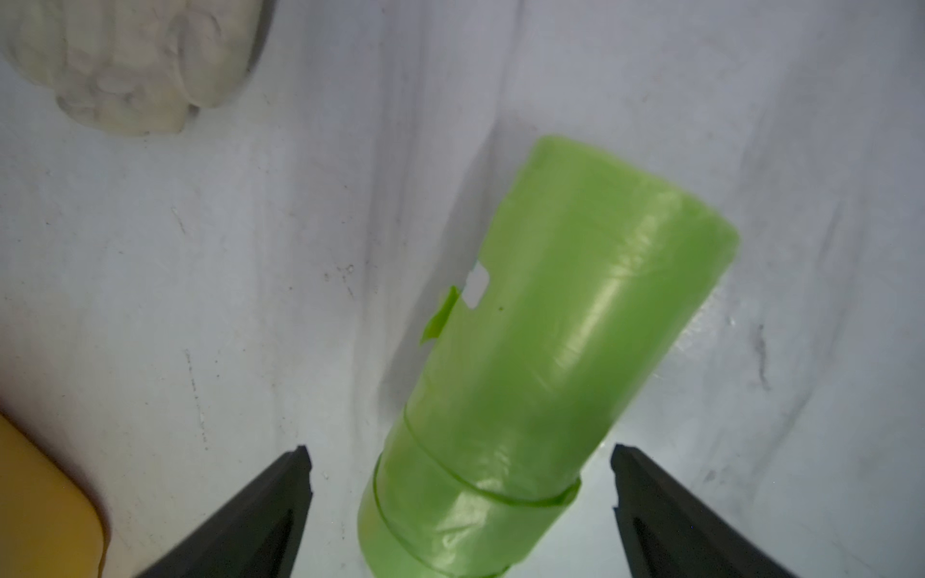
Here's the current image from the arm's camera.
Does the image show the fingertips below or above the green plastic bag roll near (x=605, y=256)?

below

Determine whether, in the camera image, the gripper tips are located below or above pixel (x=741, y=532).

above

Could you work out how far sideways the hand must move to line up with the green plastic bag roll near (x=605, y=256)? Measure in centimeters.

3.0cm to the right

